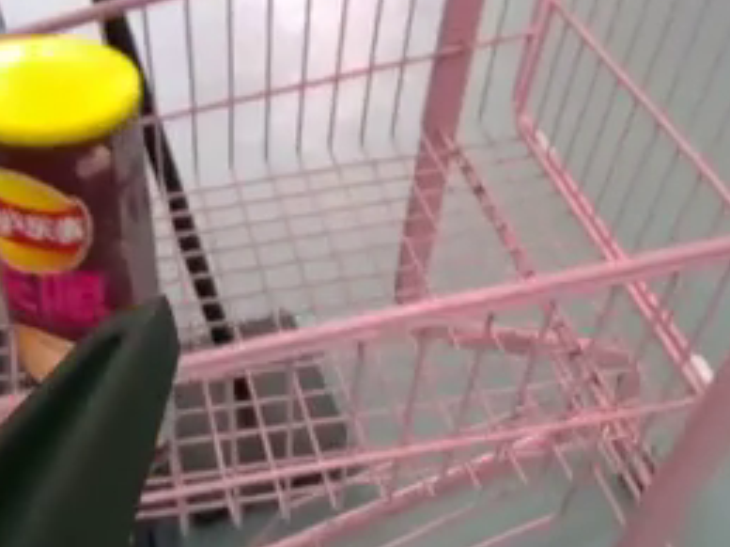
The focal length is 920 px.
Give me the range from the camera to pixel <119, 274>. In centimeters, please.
40.7 centimeters
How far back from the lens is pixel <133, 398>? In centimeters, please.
10.6 centimeters
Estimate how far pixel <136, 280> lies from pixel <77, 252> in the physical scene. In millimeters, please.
34 millimeters
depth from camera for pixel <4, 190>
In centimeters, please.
37.1 centimeters
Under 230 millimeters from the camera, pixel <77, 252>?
no
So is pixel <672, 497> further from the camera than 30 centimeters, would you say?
yes
